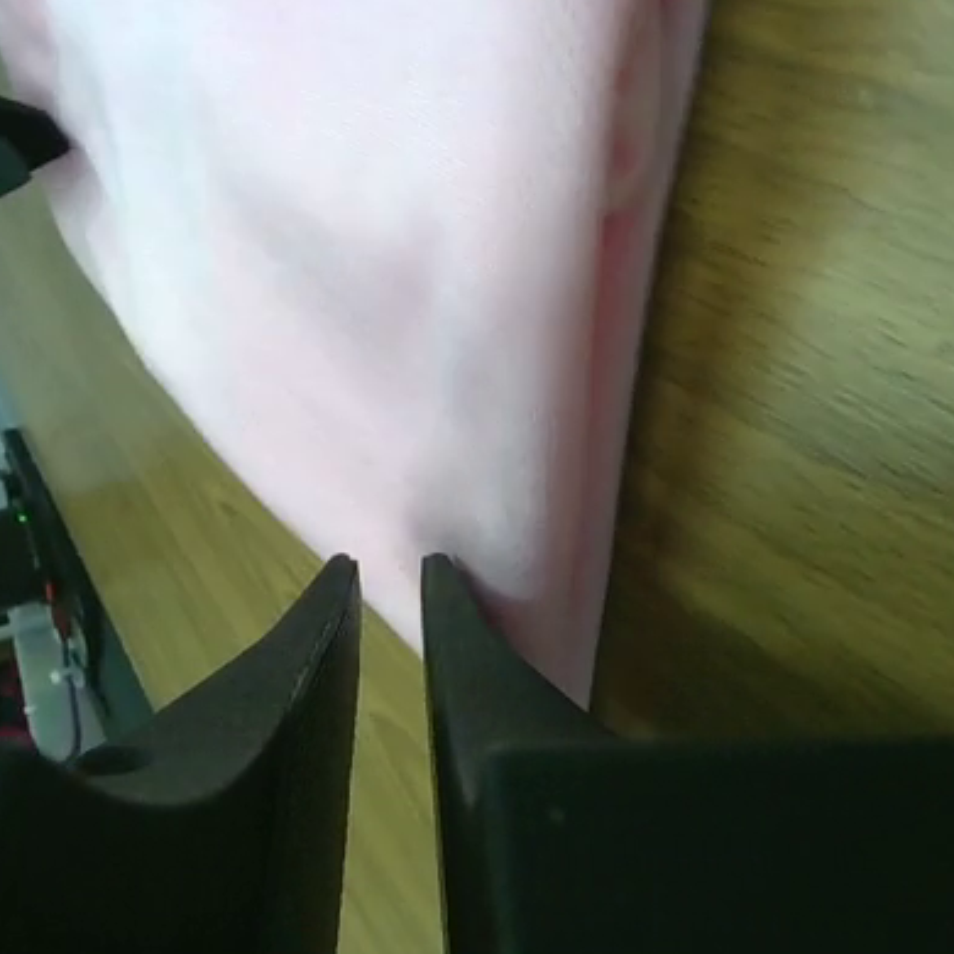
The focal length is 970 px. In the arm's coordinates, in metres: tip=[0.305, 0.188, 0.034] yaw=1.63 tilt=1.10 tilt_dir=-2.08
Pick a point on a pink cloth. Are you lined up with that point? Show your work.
Pink cloth: pixel (373, 99)
Going straight down, the gripper lands at: (490, 544)
Gap right in the picture ≈ -0.005 m
Gap up in the picture ≈ 0.068 m
Picture right, in the arm's axes = (cos(yaw), sin(yaw)) = (cos(1.63), sin(1.63)) = (-0.059, 0.998)
Picture up, in the arm's axes = (-sin(yaw), cos(yaw)) = (-0.998, -0.059)
Move = gap right × picture right + gap up × picture up = -0.005 × (-0.059, 0.998) + 0.068 × (-0.998, -0.059) = (-0.068, -0.009) m
New position = tip + move = (0.305, 0.188) + (-0.068, -0.009) = (0.237, 0.179) m
Length of the move = √((-0.068)² + (-0.009)²) = 0.069 m
Lined up (within 0.02 m)? 0.069 ≥ 0.02, so no
